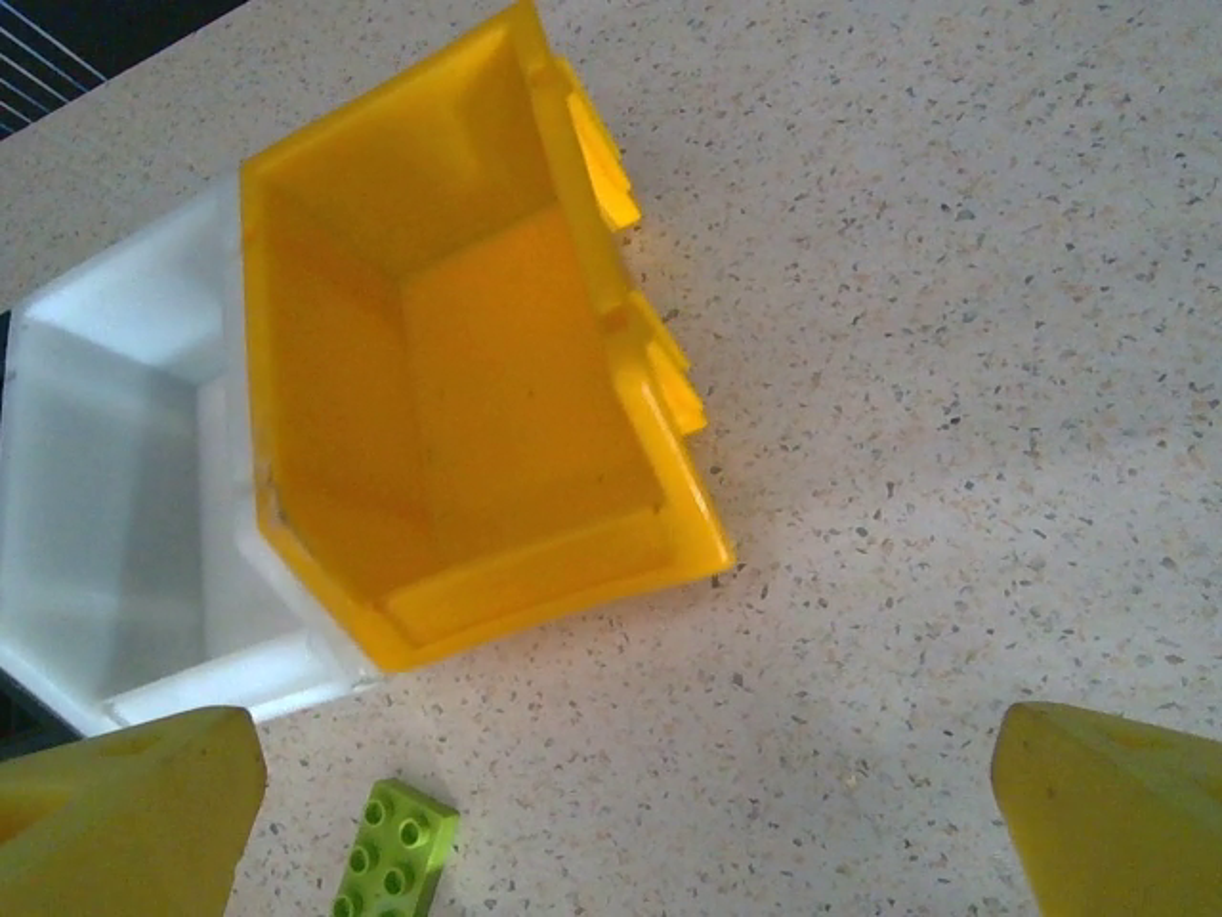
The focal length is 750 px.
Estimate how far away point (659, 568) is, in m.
0.212
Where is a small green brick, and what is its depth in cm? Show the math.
Position in the image: (405, 839)
Edge pixels: (354, 844), (439, 873)
Apparent size = sqrt((439 - 354)^2 + (873 - 844)^2) = 90 px
Actual size ≈ 3.1 cm
Distance from the camera = focal length * actual size / apparent size = 750 * 3.1 / 90 = 25.8 cm
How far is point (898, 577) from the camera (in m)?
0.219
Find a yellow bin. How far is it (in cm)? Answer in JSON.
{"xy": [478, 405], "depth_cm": 28.7}
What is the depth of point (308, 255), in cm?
26.6
